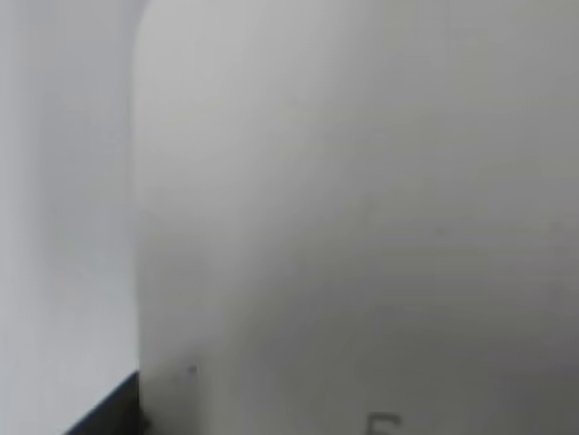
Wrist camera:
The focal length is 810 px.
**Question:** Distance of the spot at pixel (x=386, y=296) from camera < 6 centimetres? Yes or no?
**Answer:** no

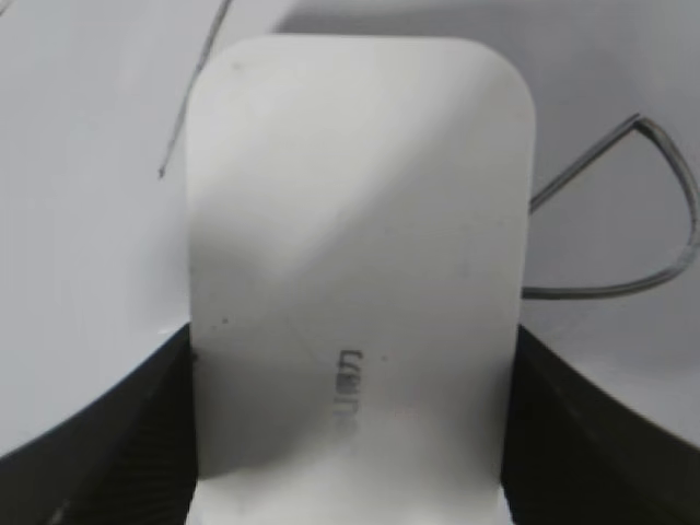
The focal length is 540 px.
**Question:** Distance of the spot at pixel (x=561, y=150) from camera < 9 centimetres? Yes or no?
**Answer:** no

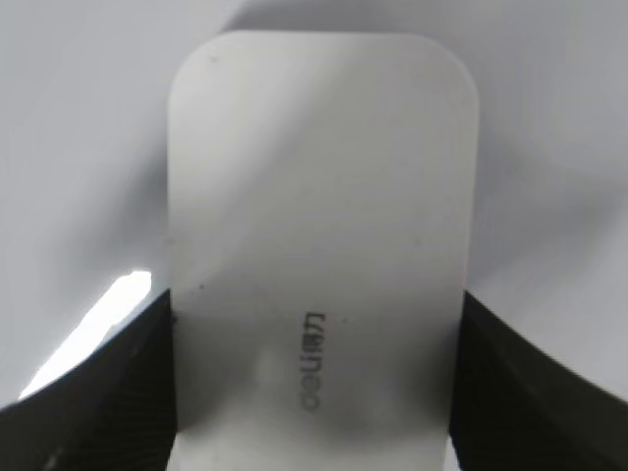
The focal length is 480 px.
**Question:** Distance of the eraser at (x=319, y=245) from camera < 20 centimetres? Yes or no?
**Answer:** yes

